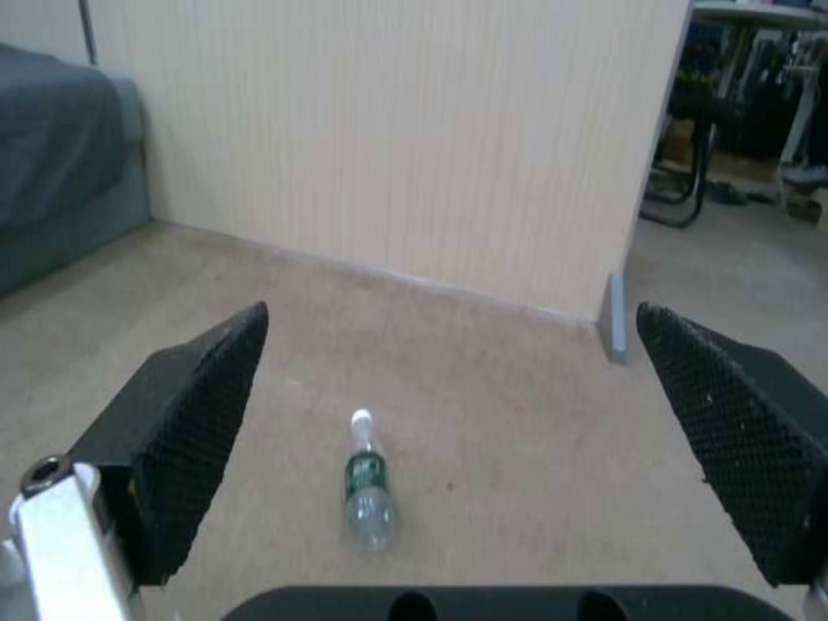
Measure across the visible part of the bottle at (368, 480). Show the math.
Real size ≈ 5.1 cm
Opposite edges: (345, 484), (386, 477)
Size in pixels = sqrt((386 - 345)^2 + (484 - 477)^2) = 42 px
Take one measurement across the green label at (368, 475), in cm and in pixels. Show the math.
Real size ≈ 5.1 cm
Opposite edges: (345, 477), (385, 474)
Size in pixels = sqrt((385 - 345)^2 + (477 - 474)^2) = 40 px
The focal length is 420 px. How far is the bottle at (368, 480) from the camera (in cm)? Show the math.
Distance = focal length * real size / size in pixels = 420 * 5.1 / 42 = 51.0 cm
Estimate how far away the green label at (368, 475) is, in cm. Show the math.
Distance = focal length * real size / size in pixels = 420 * 5.1 / 40 = 53.5 cm
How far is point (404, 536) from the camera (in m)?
0.55
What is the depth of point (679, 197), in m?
2.36
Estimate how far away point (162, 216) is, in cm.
122.6
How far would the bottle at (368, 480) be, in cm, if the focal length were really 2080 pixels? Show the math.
Distance = focal length * real size / size in pixels = 2080 * 5.1 / 42 = 252.6 cm
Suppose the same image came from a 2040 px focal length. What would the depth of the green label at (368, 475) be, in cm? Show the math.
Distance = focal length * real size / size in pixels = 2040 * 5.1 / 40 = 260.1 cm
